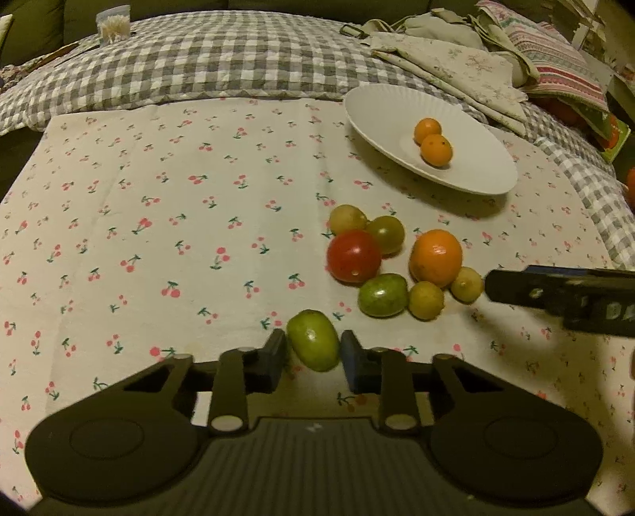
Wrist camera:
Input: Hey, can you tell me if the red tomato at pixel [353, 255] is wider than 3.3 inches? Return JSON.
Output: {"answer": false}
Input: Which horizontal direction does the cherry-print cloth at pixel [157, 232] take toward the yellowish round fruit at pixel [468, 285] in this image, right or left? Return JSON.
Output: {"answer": "right"}
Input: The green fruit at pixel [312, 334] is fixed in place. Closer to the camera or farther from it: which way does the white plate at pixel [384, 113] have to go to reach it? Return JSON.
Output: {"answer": "closer"}
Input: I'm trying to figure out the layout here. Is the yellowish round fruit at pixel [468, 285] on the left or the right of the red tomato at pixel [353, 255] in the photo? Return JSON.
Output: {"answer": "right"}
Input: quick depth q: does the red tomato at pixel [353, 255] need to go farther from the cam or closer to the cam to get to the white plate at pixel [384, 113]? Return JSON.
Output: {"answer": "farther"}
